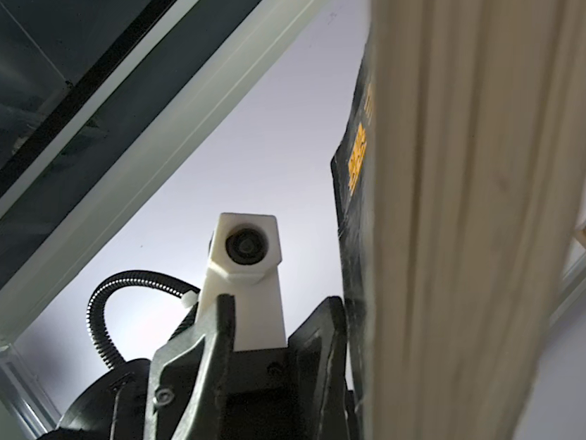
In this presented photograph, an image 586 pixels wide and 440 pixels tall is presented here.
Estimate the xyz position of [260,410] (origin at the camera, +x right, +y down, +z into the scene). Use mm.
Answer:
(-11, 78, 228)

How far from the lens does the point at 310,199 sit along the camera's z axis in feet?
2.467

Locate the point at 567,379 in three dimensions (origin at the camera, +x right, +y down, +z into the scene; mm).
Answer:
(367, 204, 581)

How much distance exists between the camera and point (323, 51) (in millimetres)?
758

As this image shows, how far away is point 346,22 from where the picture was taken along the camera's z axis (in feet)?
2.444

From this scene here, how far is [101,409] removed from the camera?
29.7cm

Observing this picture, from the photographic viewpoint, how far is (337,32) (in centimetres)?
75.1

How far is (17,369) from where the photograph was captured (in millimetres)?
894

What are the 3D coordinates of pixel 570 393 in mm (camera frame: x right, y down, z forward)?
(370, 221, 578)

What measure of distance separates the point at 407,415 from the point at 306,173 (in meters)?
0.704

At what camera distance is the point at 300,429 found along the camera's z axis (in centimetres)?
20.9

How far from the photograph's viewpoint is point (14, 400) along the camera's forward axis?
2.883ft

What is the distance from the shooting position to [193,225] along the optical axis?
2.706ft
